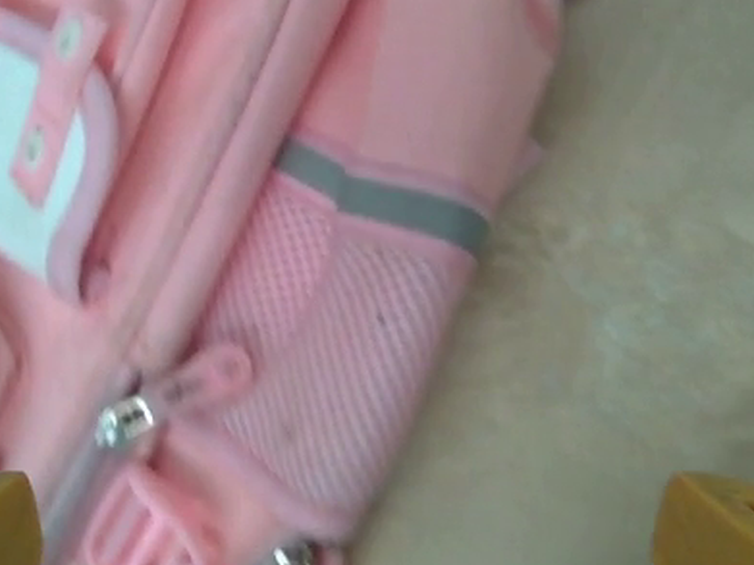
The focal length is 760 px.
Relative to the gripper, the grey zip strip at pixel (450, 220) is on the right.
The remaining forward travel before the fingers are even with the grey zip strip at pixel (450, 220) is 92 mm.
